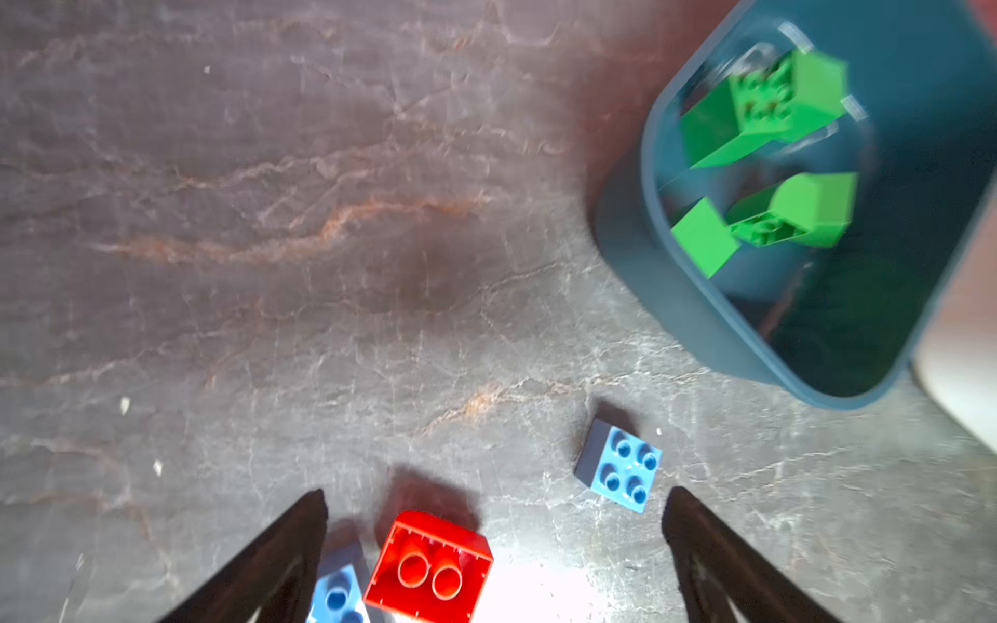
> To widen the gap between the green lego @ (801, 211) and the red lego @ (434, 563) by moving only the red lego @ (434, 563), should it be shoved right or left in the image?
left
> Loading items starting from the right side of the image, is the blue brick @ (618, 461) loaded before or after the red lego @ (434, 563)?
before
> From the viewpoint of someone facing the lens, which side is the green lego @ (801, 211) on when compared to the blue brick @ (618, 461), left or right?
left
